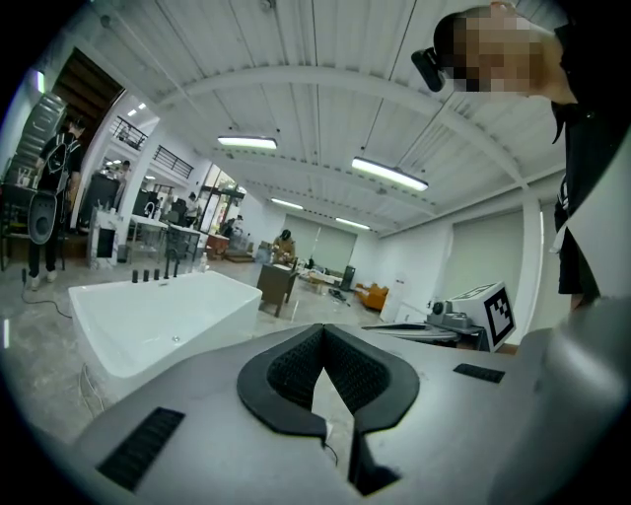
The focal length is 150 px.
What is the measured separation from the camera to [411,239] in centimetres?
384.0

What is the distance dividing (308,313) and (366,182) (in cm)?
282.4

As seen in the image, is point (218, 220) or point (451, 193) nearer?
point (451, 193)

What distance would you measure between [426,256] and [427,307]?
1169 millimetres

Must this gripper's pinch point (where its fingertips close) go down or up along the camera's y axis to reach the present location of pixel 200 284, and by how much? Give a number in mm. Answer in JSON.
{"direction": "down", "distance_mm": 234}

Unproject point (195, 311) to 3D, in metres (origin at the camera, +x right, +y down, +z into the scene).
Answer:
(-0.804, 0.377, 0.771)

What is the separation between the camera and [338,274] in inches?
204.09

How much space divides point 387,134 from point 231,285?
2.619 m

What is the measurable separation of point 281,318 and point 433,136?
330.4cm

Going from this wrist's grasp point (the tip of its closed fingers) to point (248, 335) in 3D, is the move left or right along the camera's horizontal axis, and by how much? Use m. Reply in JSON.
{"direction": "left", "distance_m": 0.785}

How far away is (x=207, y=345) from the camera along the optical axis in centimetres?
67.9

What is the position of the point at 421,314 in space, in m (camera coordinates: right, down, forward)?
(1.622, 0.981, 2.041)

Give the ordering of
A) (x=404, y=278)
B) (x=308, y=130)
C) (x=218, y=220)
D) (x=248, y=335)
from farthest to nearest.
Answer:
(x=218, y=220)
(x=404, y=278)
(x=308, y=130)
(x=248, y=335)

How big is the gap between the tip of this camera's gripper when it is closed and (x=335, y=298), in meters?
4.613

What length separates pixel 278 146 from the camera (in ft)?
8.042

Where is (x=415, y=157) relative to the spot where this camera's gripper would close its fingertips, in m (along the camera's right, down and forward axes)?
(1.371, -1.441, 1.627)

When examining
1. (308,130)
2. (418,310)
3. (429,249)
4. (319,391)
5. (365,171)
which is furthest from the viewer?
(429,249)

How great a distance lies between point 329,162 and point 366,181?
2.692 feet

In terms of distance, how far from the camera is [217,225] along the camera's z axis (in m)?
5.059

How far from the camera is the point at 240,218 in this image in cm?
506.7

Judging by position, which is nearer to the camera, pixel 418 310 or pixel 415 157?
pixel 415 157

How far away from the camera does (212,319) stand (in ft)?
2.547

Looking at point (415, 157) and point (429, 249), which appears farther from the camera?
point (429, 249)

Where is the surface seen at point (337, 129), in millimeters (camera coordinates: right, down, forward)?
(246, -1737, 1752)

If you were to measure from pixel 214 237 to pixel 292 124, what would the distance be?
375.1 cm

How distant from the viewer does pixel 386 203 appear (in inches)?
140.25

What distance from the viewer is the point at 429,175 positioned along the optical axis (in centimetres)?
194.9
